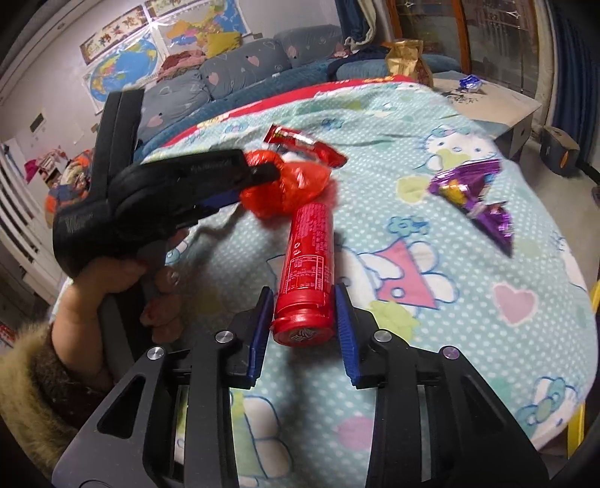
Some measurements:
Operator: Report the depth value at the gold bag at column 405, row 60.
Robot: Approx. 65.3 cm
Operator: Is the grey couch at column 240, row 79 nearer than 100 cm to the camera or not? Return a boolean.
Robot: False
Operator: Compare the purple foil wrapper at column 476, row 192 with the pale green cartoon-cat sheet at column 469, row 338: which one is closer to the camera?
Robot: The pale green cartoon-cat sheet
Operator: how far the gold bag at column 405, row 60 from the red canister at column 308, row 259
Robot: Approx. 99.7 cm
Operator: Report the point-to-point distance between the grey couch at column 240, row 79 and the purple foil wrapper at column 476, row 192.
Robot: Approx. 262.4 cm
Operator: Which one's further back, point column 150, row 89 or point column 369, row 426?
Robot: Point column 150, row 89
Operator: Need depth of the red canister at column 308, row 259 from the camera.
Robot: Approx. 12.5 cm
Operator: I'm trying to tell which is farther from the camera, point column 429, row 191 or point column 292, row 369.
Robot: Point column 429, row 191
